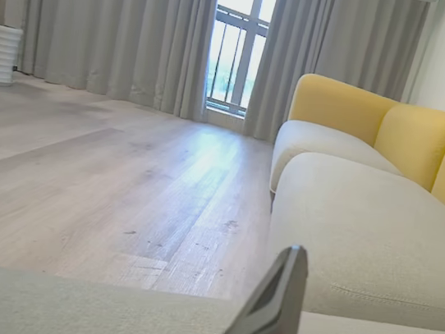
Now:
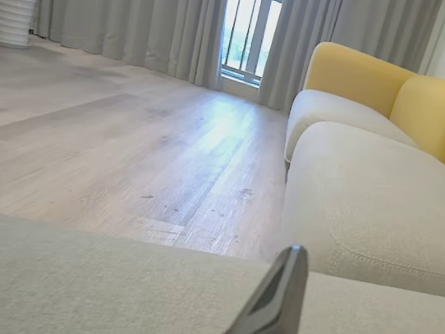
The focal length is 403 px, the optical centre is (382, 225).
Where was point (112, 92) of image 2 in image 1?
[97, 127]
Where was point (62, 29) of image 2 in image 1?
[47, 65]
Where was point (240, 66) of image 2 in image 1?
[225, 98]
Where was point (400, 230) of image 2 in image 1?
[381, 261]
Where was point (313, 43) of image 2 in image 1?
[297, 74]
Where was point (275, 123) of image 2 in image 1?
[260, 153]
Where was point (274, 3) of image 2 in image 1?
[258, 37]
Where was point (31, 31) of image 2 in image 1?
[15, 68]
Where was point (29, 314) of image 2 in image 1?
out of view
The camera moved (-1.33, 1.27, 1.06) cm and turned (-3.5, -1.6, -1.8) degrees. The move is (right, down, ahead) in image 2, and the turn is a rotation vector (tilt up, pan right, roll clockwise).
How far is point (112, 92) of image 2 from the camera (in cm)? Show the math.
Same point in image 1: (97, 127)
Lens distortion: too large to triangulate
Depth by eye ≈ 218.5 cm
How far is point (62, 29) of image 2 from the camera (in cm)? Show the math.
Same point in image 1: (47, 65)
Lens distortion: too large to triangulate
Depth by eye ≈ 290.9 cm
